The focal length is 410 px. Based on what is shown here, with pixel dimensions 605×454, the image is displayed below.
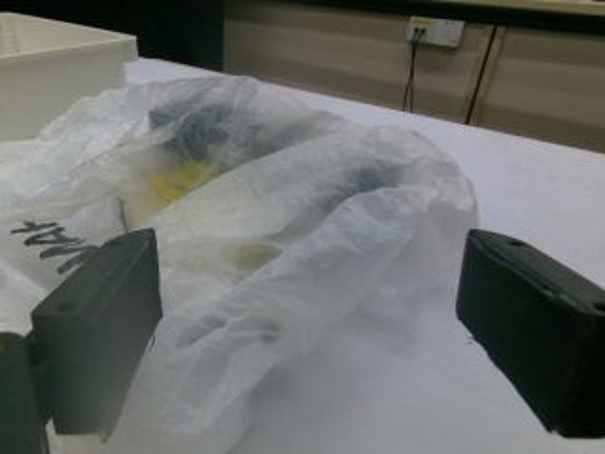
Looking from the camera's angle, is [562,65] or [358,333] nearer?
[358,333]

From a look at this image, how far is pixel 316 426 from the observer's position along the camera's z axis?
0.164 meters

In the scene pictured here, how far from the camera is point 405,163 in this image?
0.215 metres

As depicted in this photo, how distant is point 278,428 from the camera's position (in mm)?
162

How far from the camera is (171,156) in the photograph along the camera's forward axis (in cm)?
27.1

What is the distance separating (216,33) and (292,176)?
4.913 ft

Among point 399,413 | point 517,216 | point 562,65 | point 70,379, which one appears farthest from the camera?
point 562,65

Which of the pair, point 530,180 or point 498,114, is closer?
point 530,180

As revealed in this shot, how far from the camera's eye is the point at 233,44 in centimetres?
173.9

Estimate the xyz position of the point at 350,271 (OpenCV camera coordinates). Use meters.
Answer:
(0.020, 0.018, 0.172)

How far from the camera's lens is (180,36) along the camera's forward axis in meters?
1.373

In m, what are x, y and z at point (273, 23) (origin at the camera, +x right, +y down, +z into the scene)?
(-0.118, -0.804, 1.614)

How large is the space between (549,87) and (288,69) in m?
0.919

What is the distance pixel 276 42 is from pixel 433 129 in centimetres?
136.4

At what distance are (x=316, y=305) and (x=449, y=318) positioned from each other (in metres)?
0.086

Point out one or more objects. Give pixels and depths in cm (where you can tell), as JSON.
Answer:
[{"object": "bag", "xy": [278, 235]}, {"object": "wall socket", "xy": [435, 31], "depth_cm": 137.0}]

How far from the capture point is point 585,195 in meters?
0.350

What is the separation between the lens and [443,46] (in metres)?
1.402
